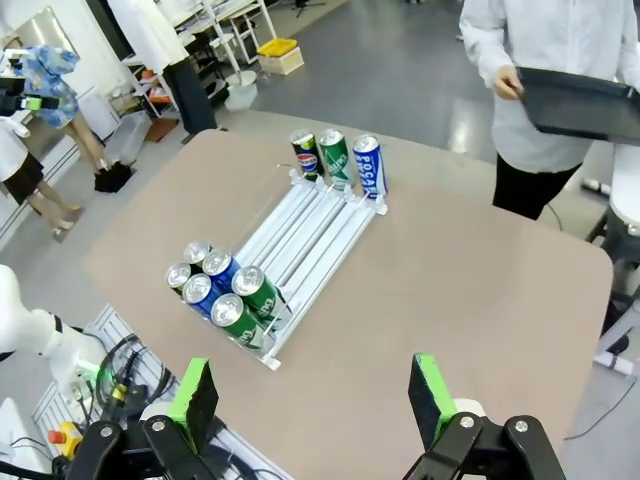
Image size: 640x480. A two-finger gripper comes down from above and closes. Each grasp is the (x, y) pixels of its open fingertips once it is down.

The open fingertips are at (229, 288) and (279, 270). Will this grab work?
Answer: Yes

